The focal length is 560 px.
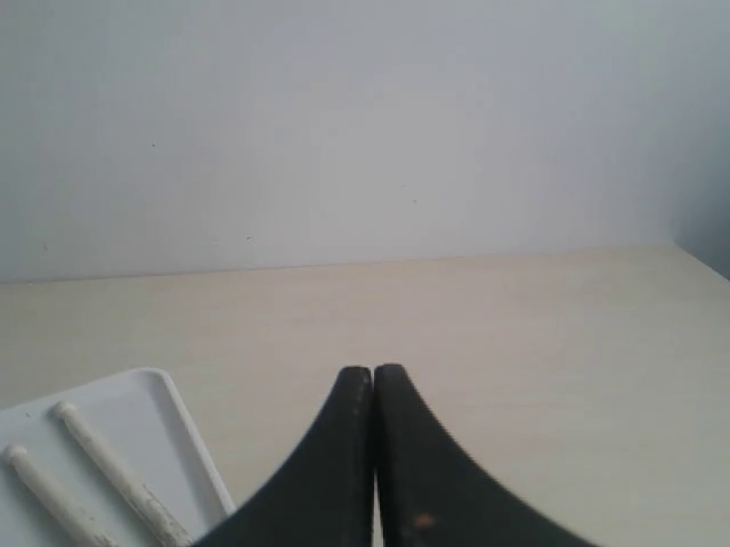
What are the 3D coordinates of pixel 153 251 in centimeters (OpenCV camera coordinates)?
(-25.5, -0.2, 68.6)

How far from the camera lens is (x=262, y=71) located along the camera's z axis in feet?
1.927

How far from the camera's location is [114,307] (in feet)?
2.053

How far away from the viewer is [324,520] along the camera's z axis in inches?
2.59

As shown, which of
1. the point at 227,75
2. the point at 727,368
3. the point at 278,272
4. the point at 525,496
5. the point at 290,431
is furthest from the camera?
the point at 278,272

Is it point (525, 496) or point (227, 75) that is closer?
point (525, 496)

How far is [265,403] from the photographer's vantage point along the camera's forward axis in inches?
18.20

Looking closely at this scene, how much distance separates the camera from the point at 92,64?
577 millimetres

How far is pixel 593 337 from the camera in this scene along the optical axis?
0.538 meters

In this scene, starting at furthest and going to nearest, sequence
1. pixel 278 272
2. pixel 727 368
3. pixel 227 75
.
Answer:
pixel 278 272 > pixel 227 75 > pixel 727 368

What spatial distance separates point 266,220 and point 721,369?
0.483m

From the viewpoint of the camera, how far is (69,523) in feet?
1.163

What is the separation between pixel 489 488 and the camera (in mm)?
72

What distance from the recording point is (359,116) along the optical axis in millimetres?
615

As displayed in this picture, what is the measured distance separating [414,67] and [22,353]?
48.3 centimetres

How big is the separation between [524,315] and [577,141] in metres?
0.215

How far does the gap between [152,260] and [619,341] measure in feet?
1.737

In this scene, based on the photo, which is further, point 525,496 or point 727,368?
point 727,368

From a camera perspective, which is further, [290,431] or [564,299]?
[564,299]

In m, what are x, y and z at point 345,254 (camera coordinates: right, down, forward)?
(-0.023, 0.003, 0.697)

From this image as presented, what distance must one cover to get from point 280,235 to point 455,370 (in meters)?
0.290

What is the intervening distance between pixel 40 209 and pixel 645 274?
70.2 cm

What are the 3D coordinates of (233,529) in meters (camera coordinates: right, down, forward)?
(-0.015, 0.032, 0.065)
